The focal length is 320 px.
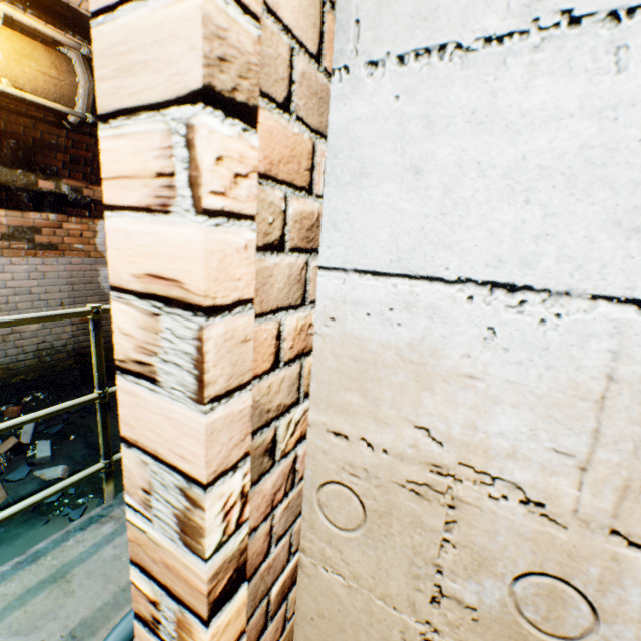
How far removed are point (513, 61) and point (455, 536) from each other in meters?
0.75

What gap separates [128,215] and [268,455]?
17.1 inches

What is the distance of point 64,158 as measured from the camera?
13.0 feet

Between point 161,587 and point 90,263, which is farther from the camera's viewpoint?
point 90,263

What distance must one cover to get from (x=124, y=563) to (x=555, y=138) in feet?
7.66

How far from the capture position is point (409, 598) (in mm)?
641

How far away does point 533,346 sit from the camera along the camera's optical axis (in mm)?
472

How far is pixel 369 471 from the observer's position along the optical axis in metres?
0.64

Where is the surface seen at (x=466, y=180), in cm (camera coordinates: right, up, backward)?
(22, 21, -48)

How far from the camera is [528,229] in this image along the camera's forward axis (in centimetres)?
45

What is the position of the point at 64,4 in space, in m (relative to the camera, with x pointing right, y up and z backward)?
(-2.33, 2.88, -2.92)

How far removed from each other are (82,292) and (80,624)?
4.30 metres

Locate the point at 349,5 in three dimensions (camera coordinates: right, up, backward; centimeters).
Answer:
(5, 51, -52)

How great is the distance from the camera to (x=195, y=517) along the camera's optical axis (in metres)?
0.42

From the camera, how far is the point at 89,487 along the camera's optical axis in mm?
3348

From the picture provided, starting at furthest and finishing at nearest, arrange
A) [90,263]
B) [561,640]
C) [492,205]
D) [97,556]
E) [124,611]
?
[90,263] > [97,556] > [124,611] > [561,640] > [492,205]

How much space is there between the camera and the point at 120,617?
1413 mm

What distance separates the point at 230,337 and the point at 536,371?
441 millimetres

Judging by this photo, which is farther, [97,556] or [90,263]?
[90,263]

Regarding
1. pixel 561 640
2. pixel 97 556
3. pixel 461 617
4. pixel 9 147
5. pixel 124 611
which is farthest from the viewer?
pixel 9 147

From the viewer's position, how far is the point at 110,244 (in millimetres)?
416

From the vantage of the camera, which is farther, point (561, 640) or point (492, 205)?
point (561, 640)

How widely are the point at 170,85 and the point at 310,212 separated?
0.92 feet
